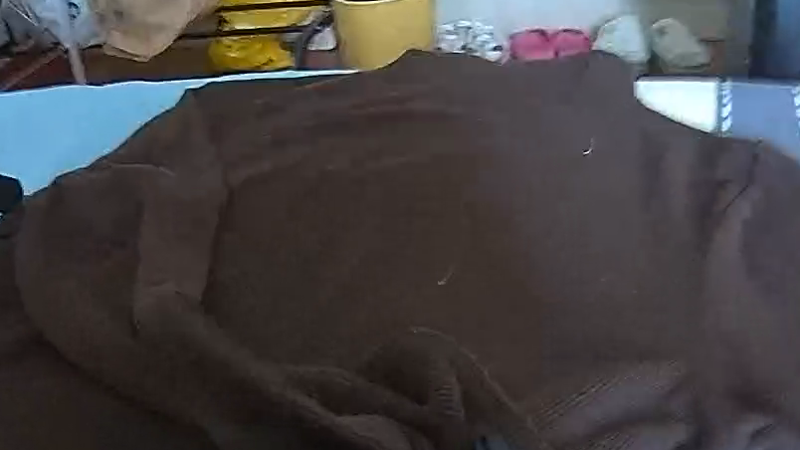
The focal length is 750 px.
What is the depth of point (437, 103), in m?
0.427
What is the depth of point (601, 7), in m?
1.754
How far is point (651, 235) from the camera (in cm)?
30.6
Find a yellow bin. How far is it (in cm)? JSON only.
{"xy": [376, 34], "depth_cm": 147.7}
